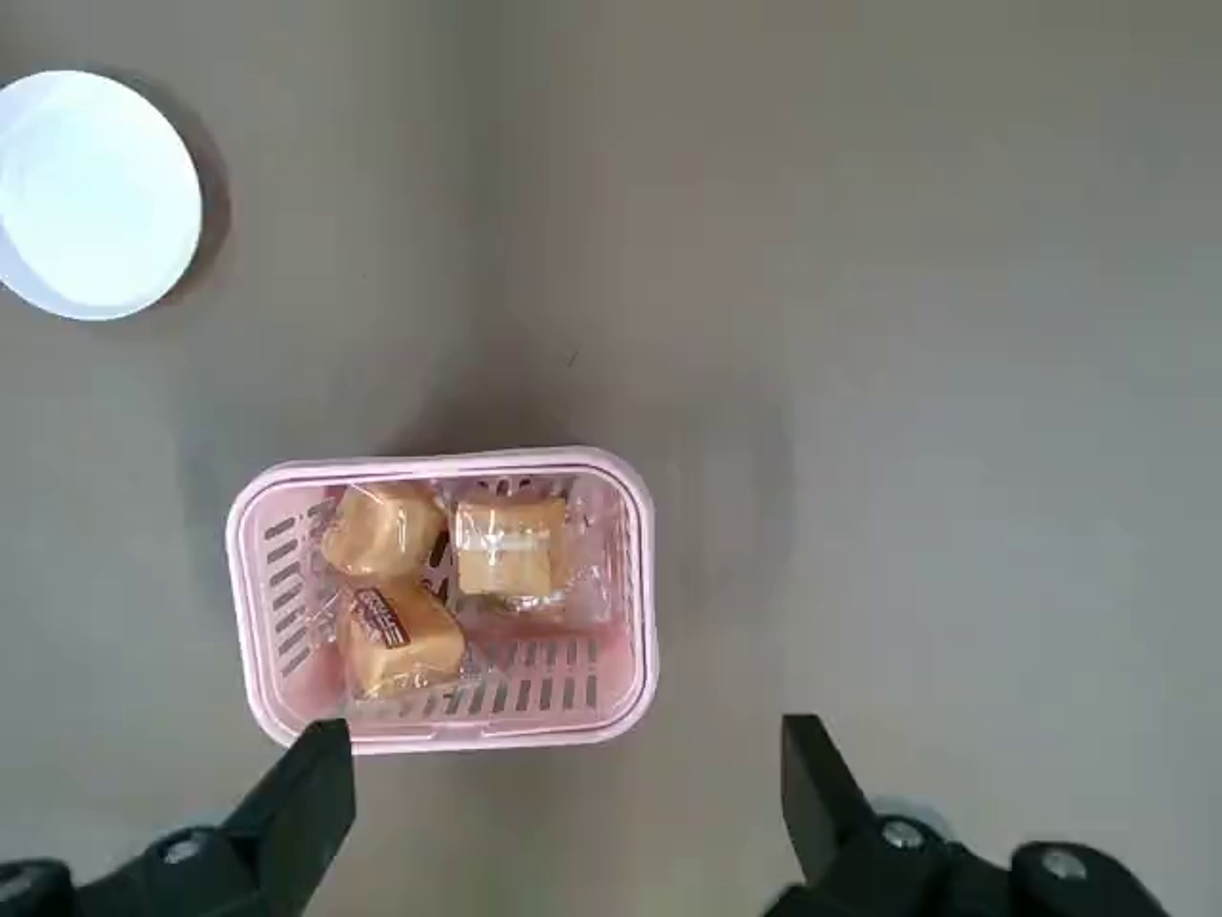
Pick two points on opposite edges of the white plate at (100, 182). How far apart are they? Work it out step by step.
Real span ≈ 18.1 cm
Endpoints: (101, 77), (101, 319)
Apparent span = 319 - 77 = 242 px
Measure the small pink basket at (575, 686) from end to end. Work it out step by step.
Real span ≈ 27.4 cm
Endpoints: (238, 611), (652, 592)
Apparent span = sqrt((652 - 238)^2 + (611 - 592)^2) = 414 px
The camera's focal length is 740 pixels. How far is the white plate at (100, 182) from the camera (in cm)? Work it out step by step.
Distance = focal length * real span / apparent span = 740 * 18.1 / 242 = 55.3 cm
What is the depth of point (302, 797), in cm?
11.7
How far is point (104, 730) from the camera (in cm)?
65.6
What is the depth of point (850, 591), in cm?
63.8
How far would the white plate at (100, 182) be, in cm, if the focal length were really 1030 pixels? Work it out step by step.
Distance = focal length * real span / apparent span = 1030 * 18.1 / 242 = 77.0 cm
